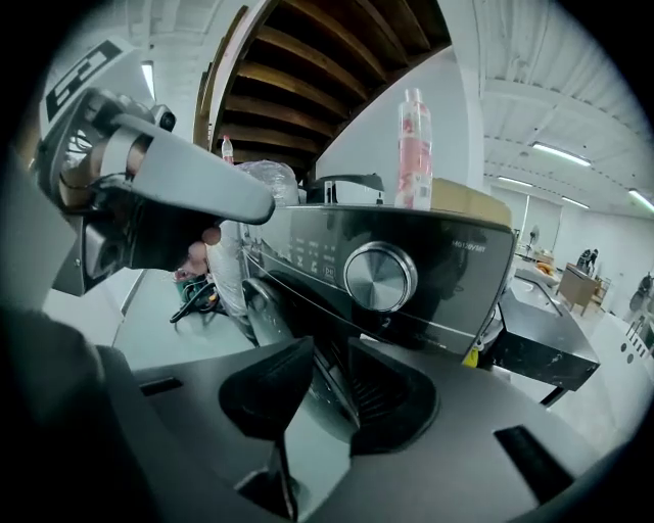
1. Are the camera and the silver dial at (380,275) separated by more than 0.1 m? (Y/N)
Y
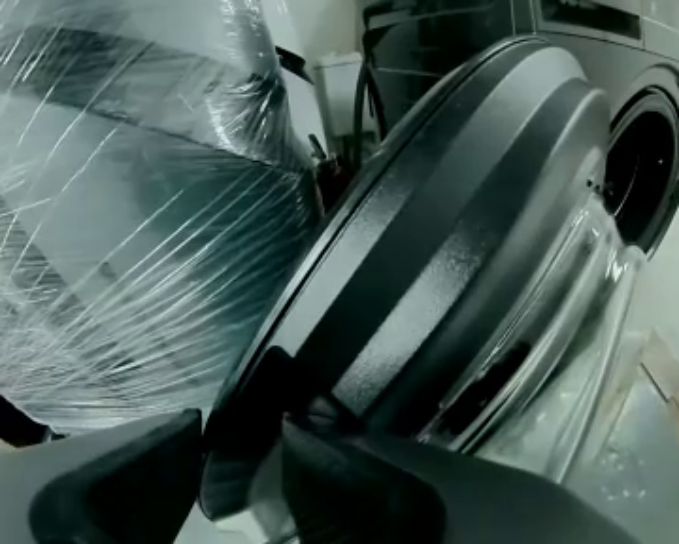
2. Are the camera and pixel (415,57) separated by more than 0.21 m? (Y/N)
Y
